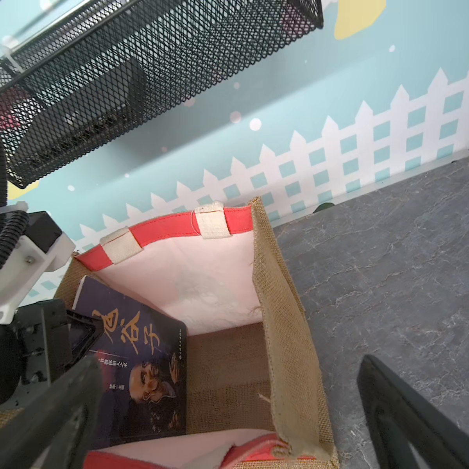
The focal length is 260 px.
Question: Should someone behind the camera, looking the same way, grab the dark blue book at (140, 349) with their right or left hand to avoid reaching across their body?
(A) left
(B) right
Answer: A

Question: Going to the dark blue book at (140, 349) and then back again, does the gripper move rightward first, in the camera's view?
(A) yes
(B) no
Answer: B

